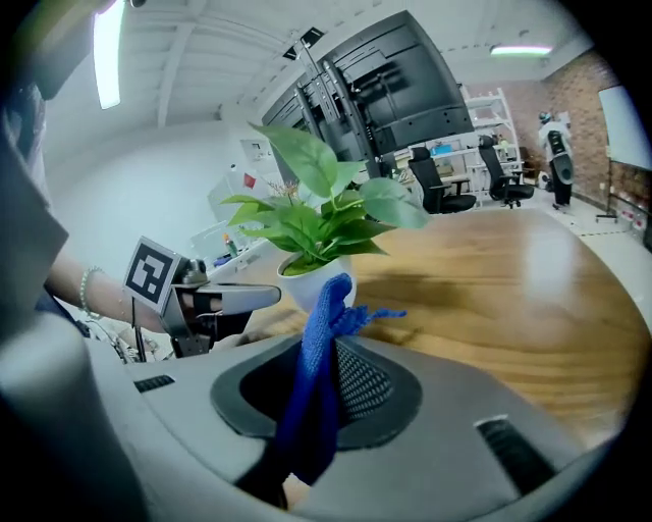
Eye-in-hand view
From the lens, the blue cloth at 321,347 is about 9.1 cm away.
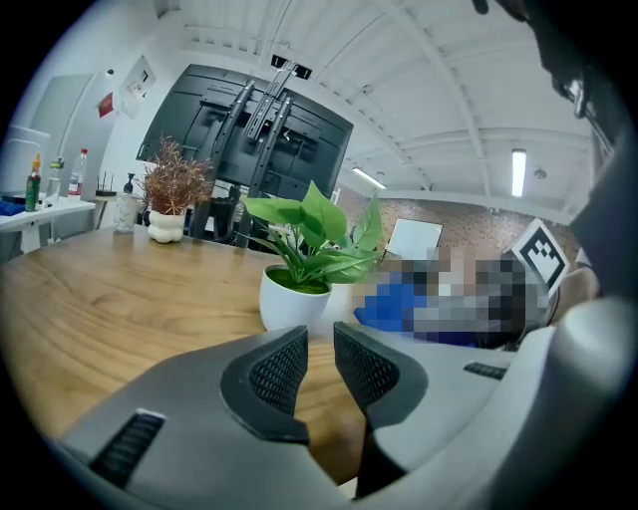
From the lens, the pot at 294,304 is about 16.3 cm away.
